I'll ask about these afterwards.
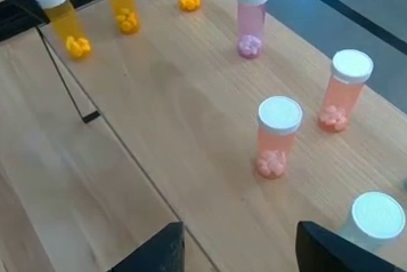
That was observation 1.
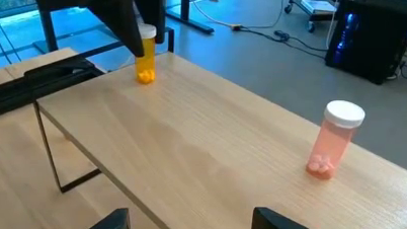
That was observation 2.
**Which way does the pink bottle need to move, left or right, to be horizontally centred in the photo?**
Left.

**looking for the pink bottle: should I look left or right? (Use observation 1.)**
Right.

